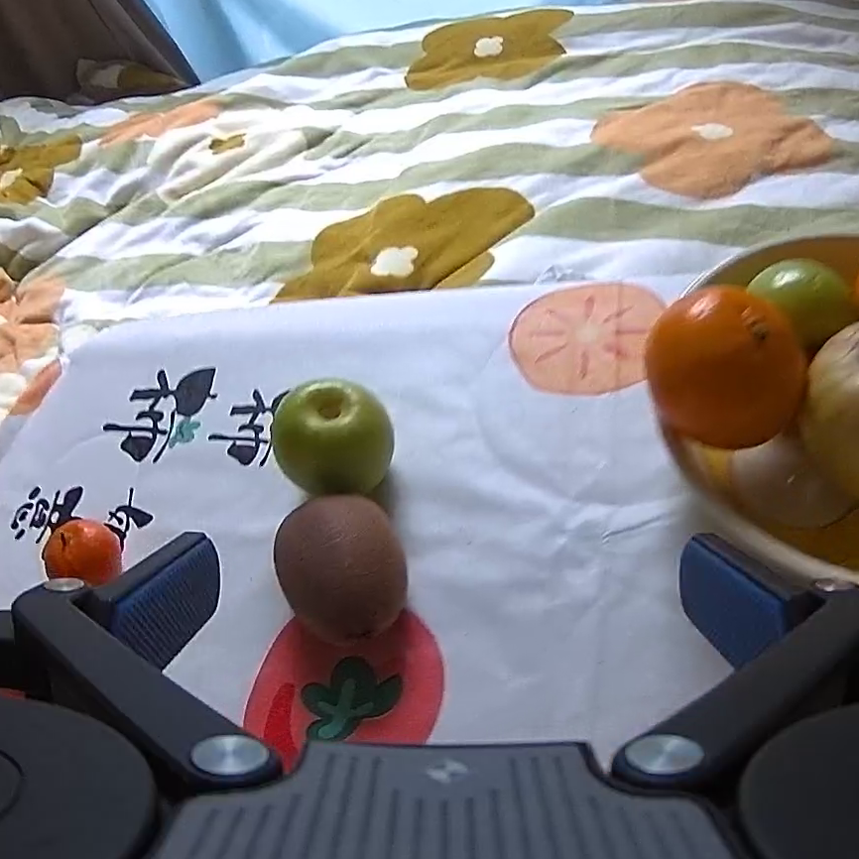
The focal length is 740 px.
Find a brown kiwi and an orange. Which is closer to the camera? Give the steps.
Brown kiwi: at (337, 551), depth ≈ 26.6 cm
Orange: at (723, 358), depth ≈ 24.0 cm
Comparison: 24.0 < 26.6
Answer: orange
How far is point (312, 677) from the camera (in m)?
0.27
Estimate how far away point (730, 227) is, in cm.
69.4
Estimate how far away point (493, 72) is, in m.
1.08
